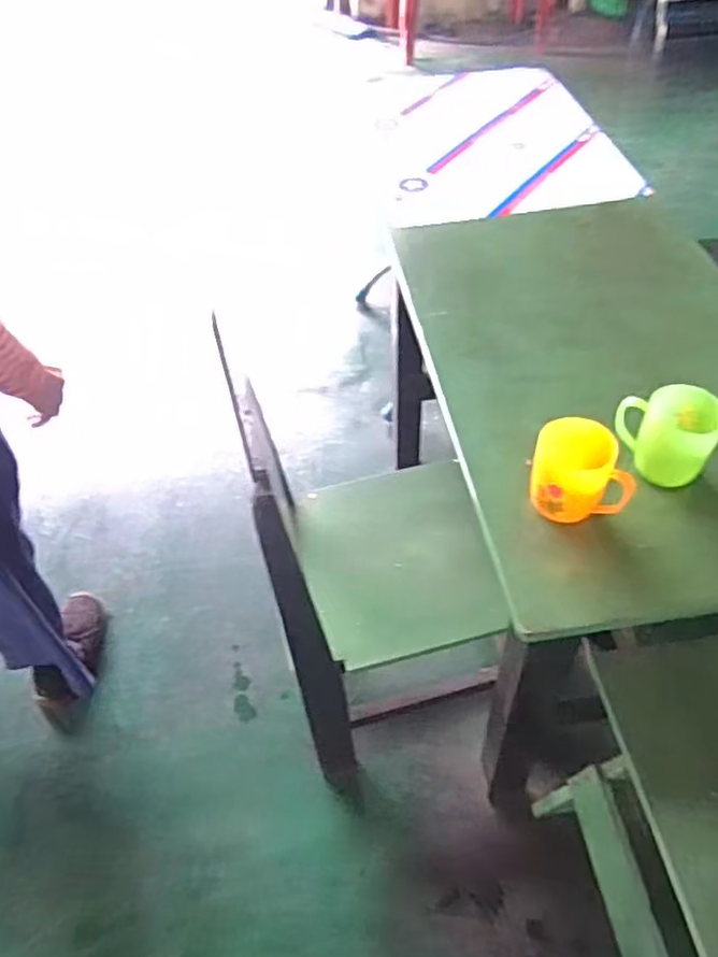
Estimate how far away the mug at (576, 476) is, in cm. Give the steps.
Edge pixels: (576, 416), (576, 523)
Actual span ~ 11.9 cm
Span in the image = 523 - 416 = 107 px
Focal length ~ 710 px
Distance = focal length * actual span / span in the image = 710 * 11.9 / 107 = 79.0 cm
